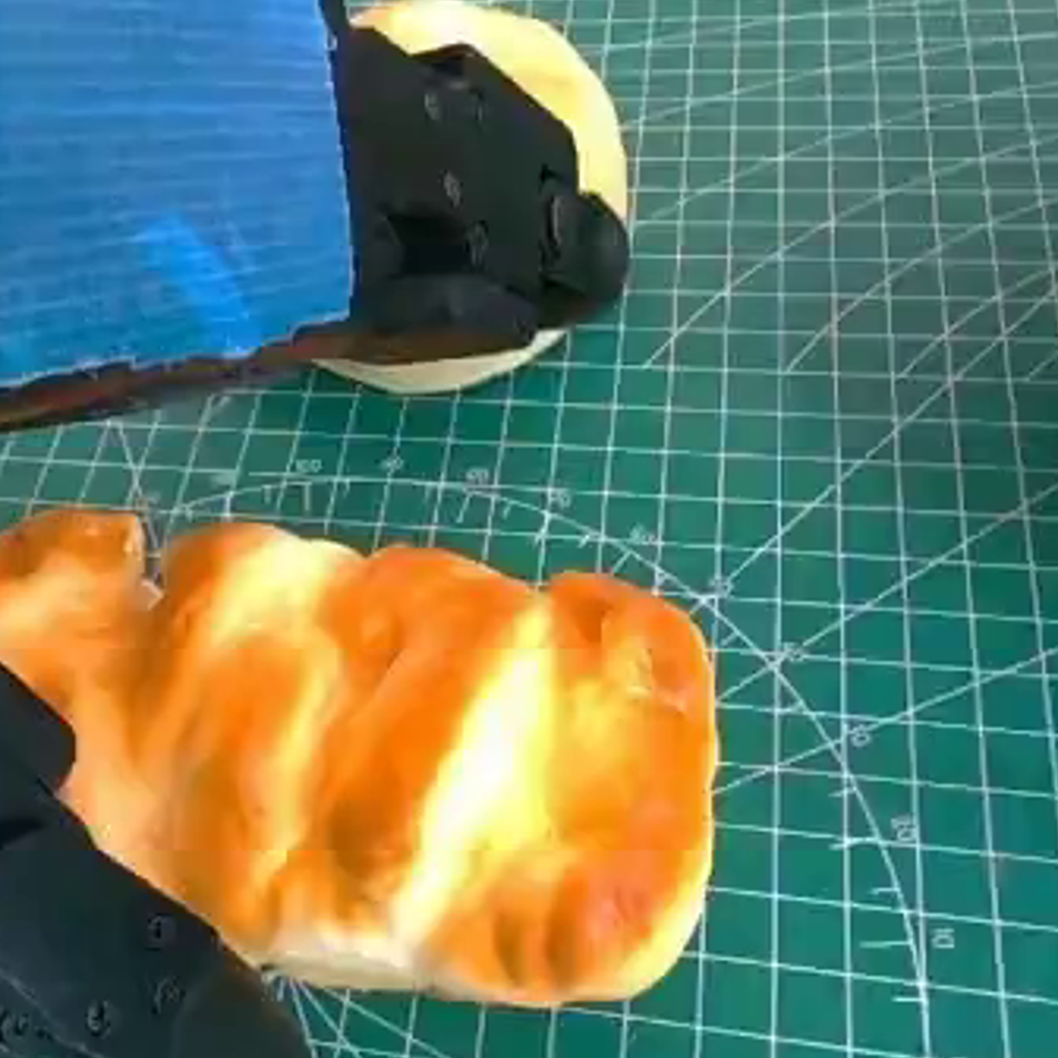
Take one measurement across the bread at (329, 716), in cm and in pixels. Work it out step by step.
Real span ≈ 5.5 cm
Endpoints: (294, 974), (352, 553)
Span in pixels = √((352 − 294)² + (974 − 553)²) = 425 px
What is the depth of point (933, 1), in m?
0.273
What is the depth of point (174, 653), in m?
0.159
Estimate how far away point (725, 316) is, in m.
0.233
